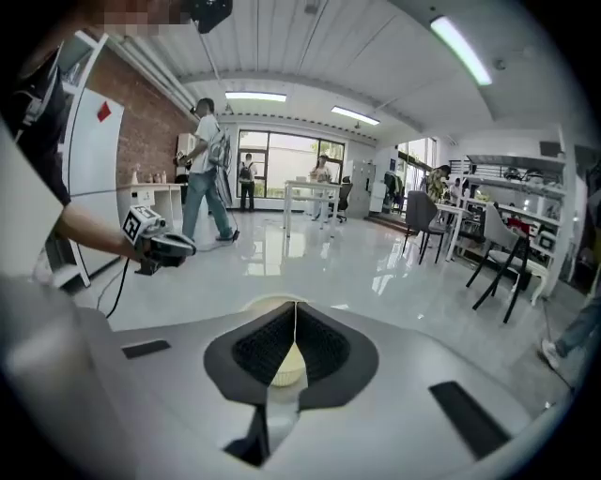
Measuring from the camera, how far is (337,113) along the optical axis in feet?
9.80

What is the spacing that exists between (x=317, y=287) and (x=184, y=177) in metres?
3.33

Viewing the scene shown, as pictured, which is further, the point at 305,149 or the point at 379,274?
the point at 305,149

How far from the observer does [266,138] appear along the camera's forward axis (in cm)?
387.8

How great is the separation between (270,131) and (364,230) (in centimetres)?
401.5

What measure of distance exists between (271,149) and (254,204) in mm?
1853

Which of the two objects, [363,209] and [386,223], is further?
[363,209]

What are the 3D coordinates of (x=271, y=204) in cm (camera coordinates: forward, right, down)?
(432.8, -83.8, -97.7)

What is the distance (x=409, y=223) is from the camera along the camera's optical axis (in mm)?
1474

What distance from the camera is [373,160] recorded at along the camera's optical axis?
4476 millimetres

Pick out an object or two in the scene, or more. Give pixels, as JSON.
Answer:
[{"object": "basket", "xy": [286, 364]}]

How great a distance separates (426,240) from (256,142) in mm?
4785

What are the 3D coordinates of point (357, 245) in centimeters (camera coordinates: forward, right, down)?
(193.1, 83.3, 13.0)

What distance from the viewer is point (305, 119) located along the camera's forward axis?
11.506ft

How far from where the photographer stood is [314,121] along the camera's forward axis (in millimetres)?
3566

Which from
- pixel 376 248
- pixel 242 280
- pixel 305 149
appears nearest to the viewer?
pixel 242 280

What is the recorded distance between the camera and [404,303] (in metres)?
0.79

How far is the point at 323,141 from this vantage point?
4.21m
